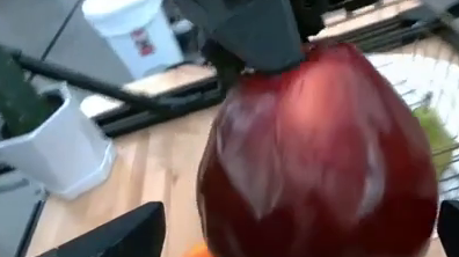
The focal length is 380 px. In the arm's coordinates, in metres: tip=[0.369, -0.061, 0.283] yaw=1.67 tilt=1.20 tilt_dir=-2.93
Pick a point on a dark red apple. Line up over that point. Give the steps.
Dark red apple: at (318, 189)
Where the gripper would land: (300, 215)
Error right in the image ≈ 0.008 m
Error up in the image ≈ -0.002 m
Image right, in the arm's axes = (cos(yaw), sin(yaw)) = (cos(1.67), sin(1.67)) = (-0.099, 0.995)
Image up, in the arm's axes = (-sin(yaw), cos(yaw)) = (-0.995, -0.099)
Move = error right × image right + error up × image up = 0.008 × (-0.099, 0.995) + (-0.002) × (-0.995, -0.099) = (0.001, 0.008) m
Goal = tip + move = (0.369, -0.061) + (0.001, 0.008) = (0.370, -0.053) m
Length of the move = √(0.001² + 0.008²) = 0.008 m
Lined up before the move (within 0.02 m)? 0.008 < 0.02, so yes
